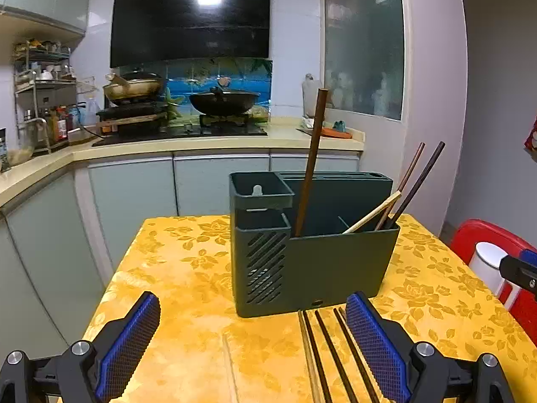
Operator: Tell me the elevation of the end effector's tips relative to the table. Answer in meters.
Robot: The drop is 0.157 m.
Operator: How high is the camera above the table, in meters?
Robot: It's 0.249 m up.
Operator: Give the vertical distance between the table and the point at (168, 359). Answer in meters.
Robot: Its height is 0.000 m.
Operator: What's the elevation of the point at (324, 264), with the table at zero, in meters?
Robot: Its height is 0.075 m.
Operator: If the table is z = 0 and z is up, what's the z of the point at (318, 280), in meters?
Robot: Its height is 0.051 m.
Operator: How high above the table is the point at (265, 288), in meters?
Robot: It's 0.048 m up.
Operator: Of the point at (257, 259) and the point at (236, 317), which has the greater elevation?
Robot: The point at (257, 259) is higher.
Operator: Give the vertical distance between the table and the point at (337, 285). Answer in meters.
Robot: It's 0.037 m up.
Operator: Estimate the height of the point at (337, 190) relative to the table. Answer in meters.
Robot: Its height is 0.149 m.
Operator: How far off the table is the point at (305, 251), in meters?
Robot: It's 0.096 m up.
